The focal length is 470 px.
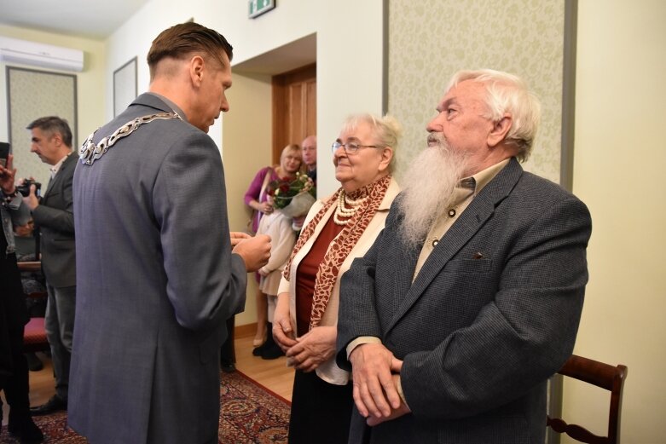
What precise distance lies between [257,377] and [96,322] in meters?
2.48

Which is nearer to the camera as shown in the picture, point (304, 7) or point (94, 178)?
point (94, 178)

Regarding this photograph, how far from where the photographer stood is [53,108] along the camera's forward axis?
6402 millimetres

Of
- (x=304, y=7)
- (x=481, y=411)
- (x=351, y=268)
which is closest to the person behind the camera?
(x=481, y=411)

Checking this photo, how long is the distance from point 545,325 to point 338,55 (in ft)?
7.78

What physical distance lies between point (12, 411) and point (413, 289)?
2412 mm

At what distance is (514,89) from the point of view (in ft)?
3.97

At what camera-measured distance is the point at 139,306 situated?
1.14m

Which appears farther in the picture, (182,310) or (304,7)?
(304,7)

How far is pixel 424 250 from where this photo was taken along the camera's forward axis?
1.18m

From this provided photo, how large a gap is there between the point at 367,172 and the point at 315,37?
1.68 m

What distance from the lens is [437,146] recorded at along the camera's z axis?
1.29 m

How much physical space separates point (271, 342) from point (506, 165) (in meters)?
3.19

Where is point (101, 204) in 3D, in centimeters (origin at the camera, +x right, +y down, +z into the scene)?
(-55, -4, 113)

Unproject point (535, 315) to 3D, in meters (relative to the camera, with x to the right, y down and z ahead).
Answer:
(0.40, 0.18, 0.93)

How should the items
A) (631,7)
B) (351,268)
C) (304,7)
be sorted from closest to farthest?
1. (351,268)
2. (631,7)
3. (304,7)

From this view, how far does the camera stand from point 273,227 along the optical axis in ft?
12.1

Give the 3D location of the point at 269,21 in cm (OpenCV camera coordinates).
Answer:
(-47, -149, 352)

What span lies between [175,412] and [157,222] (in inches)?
18.9

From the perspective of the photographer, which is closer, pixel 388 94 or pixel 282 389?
pixel 388 94

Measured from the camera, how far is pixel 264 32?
11.8 feet

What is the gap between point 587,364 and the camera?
4.66 ft

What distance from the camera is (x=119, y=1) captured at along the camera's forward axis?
17.3 ft
